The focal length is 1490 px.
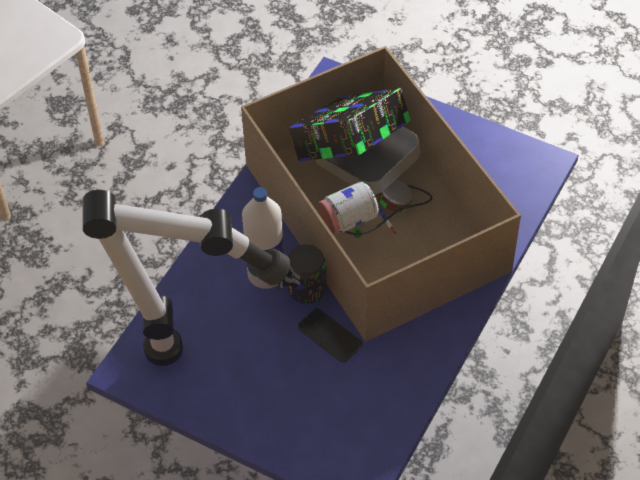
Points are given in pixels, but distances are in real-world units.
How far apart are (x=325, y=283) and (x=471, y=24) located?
5.550 ft

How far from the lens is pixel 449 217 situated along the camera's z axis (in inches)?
141.94

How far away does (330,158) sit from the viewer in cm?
366.6

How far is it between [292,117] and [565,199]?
112.4 cm

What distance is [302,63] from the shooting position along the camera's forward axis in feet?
15.64

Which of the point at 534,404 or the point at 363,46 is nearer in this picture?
the point at 534,404

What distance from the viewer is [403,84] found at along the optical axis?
3.63 m

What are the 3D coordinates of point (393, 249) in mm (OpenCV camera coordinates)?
(176, 23, 3551)

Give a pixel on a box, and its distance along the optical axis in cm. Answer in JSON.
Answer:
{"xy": [349, 125], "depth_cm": 342.1}

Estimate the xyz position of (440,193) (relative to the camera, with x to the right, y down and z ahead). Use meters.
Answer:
(0.296, -0.114, 3.649)

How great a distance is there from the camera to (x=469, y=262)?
337.5 centimetres

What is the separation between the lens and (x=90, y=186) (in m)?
4.49

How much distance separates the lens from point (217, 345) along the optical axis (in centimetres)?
340.3

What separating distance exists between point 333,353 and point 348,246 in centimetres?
30.6

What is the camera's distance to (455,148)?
137.87 inches

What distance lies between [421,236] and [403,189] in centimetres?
12.6

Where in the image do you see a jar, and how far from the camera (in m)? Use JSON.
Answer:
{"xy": [308, 273], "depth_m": 3.366}

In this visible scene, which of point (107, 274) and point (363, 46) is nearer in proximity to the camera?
point (107, 274)

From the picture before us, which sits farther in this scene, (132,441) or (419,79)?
(419,79)
